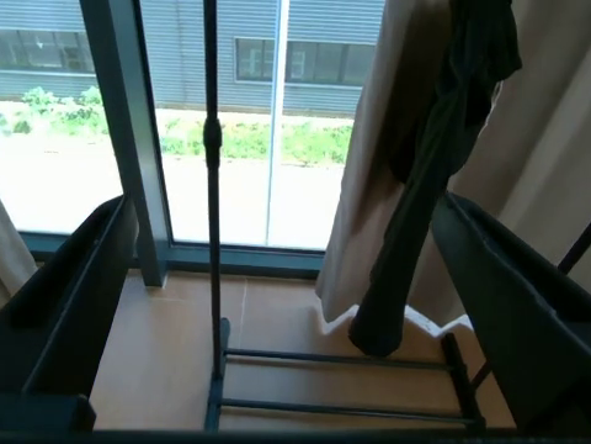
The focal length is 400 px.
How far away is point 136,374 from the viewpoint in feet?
3.99

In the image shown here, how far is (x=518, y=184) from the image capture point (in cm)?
104.6

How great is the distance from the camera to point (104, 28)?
873mm

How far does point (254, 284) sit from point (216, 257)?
2.173 feet

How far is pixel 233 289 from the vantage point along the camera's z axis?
150.2 cm

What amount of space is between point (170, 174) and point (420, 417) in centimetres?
109.8

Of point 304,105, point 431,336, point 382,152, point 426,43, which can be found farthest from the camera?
point 431,336

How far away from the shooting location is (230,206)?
146.5cm

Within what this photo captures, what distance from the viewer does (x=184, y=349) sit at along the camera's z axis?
1302 millimetres

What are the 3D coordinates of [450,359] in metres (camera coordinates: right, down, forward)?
(0.504, 0.452, 1.372)

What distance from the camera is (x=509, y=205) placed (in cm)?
109.4

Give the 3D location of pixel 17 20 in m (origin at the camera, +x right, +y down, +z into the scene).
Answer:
(-0.749, -0.546, 1.015)

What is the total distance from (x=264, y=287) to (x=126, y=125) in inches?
30.54

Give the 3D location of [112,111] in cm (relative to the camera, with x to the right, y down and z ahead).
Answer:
(-47.4, -28.7, 100.3)

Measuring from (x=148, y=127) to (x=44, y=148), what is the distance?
0.41 meters

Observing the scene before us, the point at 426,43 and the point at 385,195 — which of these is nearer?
the point at 426,43

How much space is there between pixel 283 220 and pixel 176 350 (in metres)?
0.59

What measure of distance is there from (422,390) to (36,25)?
1.55m

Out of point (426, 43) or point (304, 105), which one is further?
point (304, 105)

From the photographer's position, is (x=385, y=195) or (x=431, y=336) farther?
(x=431, y=336)

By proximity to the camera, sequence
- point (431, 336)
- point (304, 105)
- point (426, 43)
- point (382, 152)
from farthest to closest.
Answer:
point (431, 336) → point (304, 105) → point (382, 152) → point (426, 43)

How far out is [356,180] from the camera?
3.450 feet

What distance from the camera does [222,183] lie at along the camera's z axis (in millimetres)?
1393
